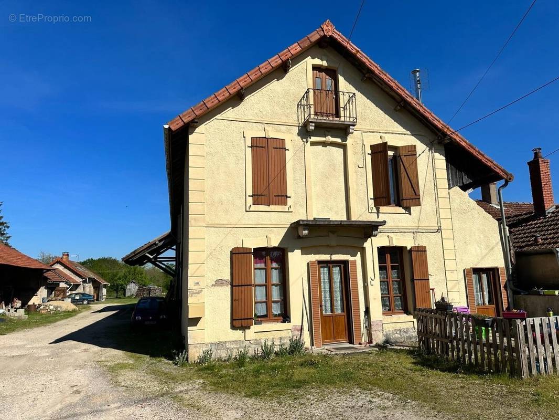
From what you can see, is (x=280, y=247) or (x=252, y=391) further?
(x=280, y=247)

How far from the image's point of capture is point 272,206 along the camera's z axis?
9680 mm

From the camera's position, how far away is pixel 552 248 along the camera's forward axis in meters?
10.3

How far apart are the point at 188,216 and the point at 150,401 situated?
4.16 metres

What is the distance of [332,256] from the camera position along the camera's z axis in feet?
32.4

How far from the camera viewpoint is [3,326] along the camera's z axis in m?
16.1

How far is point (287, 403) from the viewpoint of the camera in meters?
5.74

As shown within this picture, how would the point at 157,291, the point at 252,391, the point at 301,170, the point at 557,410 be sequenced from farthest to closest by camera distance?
the point at 157,291
the point at 301,170
the point at 252,391
the point at 557,410

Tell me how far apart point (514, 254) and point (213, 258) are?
29.4 feet

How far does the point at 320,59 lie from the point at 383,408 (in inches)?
348

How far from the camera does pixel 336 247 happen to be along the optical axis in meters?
9.95

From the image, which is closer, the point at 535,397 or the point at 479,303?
the point at 535,397

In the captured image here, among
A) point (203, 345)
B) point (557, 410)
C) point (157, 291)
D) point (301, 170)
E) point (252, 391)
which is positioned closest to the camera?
point (557, 410)

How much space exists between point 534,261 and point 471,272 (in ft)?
6.33

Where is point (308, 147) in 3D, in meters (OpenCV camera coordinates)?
(0.76, -1.66, 10.23)

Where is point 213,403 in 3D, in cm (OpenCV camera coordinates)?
(-102, 297, 589)

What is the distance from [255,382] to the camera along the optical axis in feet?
22.5

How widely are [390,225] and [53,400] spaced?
8.38 m

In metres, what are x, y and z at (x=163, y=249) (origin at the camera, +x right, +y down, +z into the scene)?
(-4.74, 1.60, 15.70)

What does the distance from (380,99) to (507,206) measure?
27.4 feet

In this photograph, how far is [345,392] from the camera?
614 cm

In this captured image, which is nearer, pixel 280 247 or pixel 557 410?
pixel 557 410

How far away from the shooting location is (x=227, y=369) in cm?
783
